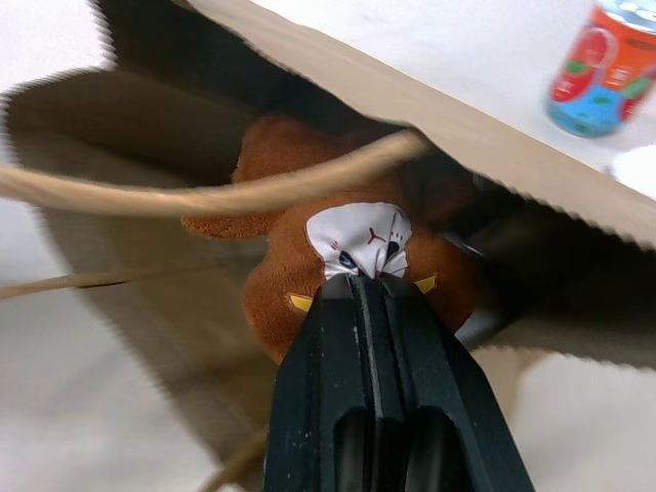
How far away does the brown plush toy located at (x=281, y=269) sit from the point where this was shot in centimetres? Just the number.
10.6
How far from the surface at (x=391, y=209) is the brown plush toy located at (x=281, y=269) in centimetres? Just the number.
3.2
What is the true 3D distance from the surface at (x=429, y=226) to the surface at (x=294, y=382) in centimetres? Just the number.
7.6
Report the depth value at the surface at (x=294, y=382). (Unit: centimetres) Just the number.
6.2
Where along the depth axis is the surface at (x=60, y=384), counting from the camera in centimetres? Just the number.
17.3
Range to the surface at (x=381, y=306) in centimetres? Just the number.
7.7
Tell me how far into the scene the surface at (x=391, y=226) sits, measured from the camera. (Unit: centimetres) Just the number.
10.2
